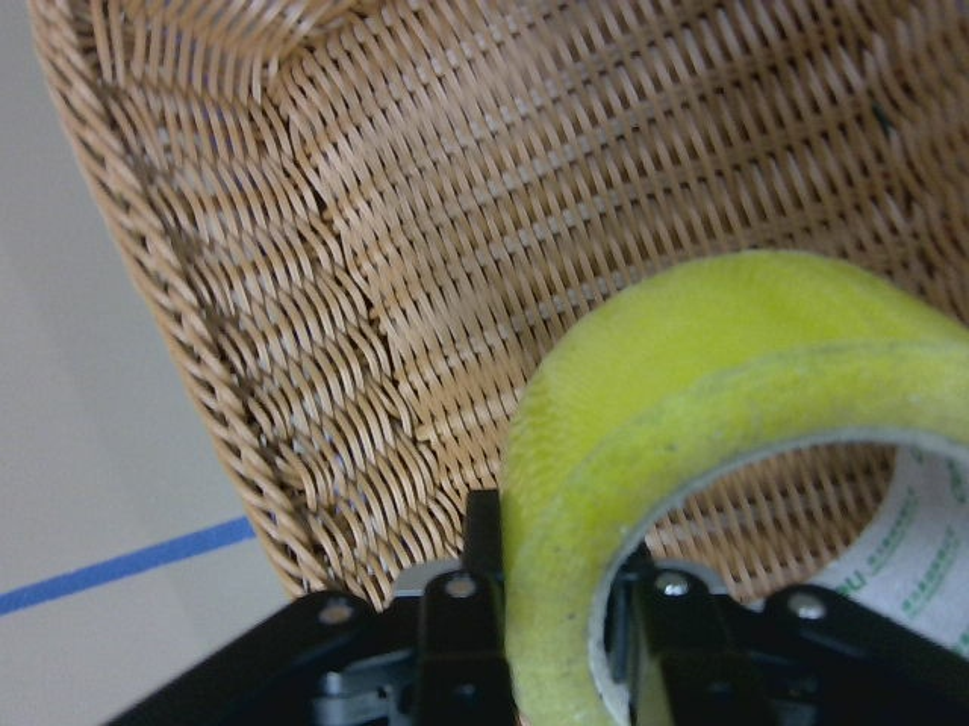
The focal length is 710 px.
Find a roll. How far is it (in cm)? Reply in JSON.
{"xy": [729, 362], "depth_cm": 10.7}
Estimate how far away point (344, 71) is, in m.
0.239
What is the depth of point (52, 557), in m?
0.321
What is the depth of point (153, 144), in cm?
21.4
